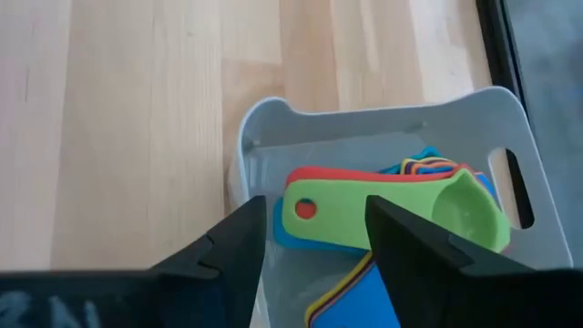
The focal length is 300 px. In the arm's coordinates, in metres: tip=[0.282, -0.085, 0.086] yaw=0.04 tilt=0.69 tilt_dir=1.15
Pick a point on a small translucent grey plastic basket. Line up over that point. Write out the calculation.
Small translucent grey plastic basket: at (364, 123)
Spot straight below the gripper: (276, 220)
Gap right in the image ≈ 0.068 m
Gap up in the image ≈ 0.068 m
Image right, in the arm's axes = (cos(yaw), sin(yaw)) = (cos(0.04), sin(0.04)) = (0.999, 0.040)
Image up, in the arm's axes = (-sin(yaw), cos(yaw)) = (-0.040, 0.999)
Move = gap right × image right + gap up × image up = 0.068 × (0.999, 0.040) + 0.068 × (-0.040, 0.999) = (0.065, 0.071) m
Goal = tip + move = (0.282, -0.085) + (0.065, 0.071) = (0.347, -0.014) m
Length of the move = √(0.065² + 0.071²) = 0.096 m
Already lined up (within 0.02 m)? 0.096 ≥ 0.02, so no
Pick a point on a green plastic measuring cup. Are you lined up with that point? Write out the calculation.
Green plastic measuring cup: at (338, 216)
Spot straight below the gripper: (276, 220)
Gap right in the image ≈ 0.029 m
Gap up in the image ≈ 0.001 m
Image right, in the arm's axes = (cos(yaw), sin(yaw)) = (cos(0.04), sin(0.04)) = (0.999, 0.040)
Image up, in the arm's axes = (-sin(yaw), cos(yaw)) = (-0.040, 0.999)
Move = gap right × image right + gap up × image up = 0.029 × (0.999, 0.040) + 0.001 × (-0.040, 0.999) = (0.029, 0.002) m
Goal = tip + move = (0.282, -0.085) + (0.029, 0.002) = (0.311, -0.083) m
Length of the move = √(0.029² + 0.002²) = 0.029 m
Lined up (within 0.02 m)? 0.029 ≥ 0.02, so no
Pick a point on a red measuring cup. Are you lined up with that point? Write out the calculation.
Red measuring cup: at (363, 176)
Spot straight below the gripper: (276, 220)
Gap right in the image ≈ 0.040 m
Gap up in the image ≈ 0.021 m
Image right, in the arm's axes = (cos(yaw), sin(yaw)) = (cos(0.04), sin(0.04)) = (0.999, 0.040)
Image up, in the arm's axes = (-sin(yaw), cos(yaw)) = (-0.040, 0.999)
Move = gap right × image right + gap up × image up = 0.040 × (0.999, 0.040) + 0.021 × (-0.040, 0.999) = (0.039, 0.023) m
Goal = tip + move = (0.282, -0.085) + (0.039, 0.023) = (0.321, -0.062) m
Length of the move = √(0.039² + 0.023²) = 0.045 m
Lined up (within 0.02 m)? 0.045 ≥ 0.02, so no
